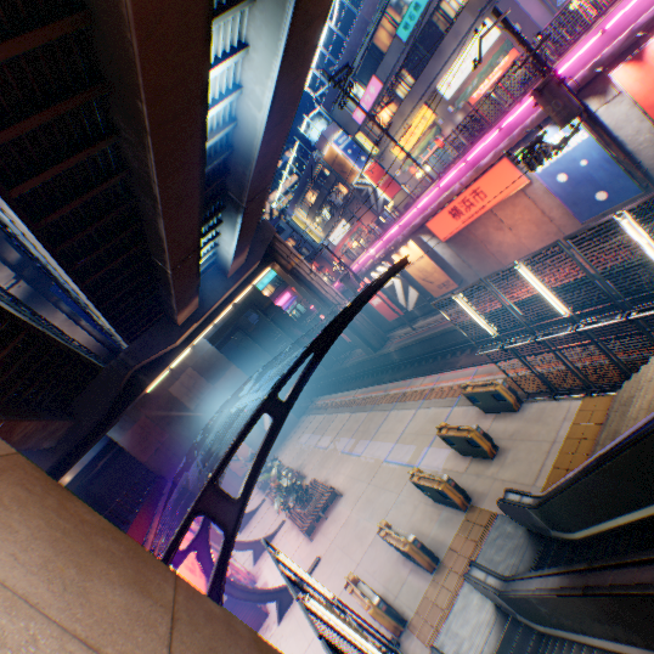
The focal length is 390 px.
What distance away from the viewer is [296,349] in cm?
1828

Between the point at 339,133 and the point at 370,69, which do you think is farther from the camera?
the point at 339,133

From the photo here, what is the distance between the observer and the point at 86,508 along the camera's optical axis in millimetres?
2829

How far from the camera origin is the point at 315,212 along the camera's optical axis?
5410cm

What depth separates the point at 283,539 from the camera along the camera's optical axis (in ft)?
71.5

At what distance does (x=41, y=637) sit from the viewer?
144 cm

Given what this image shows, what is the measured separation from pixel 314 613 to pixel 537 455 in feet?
26.8

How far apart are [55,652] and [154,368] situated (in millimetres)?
30841

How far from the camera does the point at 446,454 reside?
49.7 ft

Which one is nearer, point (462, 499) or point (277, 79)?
point (462, 499)

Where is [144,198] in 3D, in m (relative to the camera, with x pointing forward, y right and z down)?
(13.89, -6.47, -4.51)

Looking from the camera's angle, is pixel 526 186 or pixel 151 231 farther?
pixel 526 186

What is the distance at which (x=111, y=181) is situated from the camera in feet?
40.8

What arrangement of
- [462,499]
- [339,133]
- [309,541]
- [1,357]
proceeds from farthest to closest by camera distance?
1. [339,133]
2. [309,541]
3. [1,357]
4. [462,499]

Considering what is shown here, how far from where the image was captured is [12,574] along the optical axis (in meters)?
1.64

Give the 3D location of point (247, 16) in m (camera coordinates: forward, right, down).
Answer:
(12.31, -2.48, -9.64)

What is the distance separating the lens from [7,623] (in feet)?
4.56

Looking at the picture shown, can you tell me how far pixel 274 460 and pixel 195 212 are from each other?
1821 cm

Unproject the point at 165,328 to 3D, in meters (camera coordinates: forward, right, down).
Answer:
(29.25, -12.08, 0.18)

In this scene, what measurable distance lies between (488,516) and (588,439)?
3.54 metres

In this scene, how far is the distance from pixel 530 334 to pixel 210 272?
25.5 m

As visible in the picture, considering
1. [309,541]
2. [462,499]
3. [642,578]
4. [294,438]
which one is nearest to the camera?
[642,578]

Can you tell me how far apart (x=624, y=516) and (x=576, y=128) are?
12.5 m
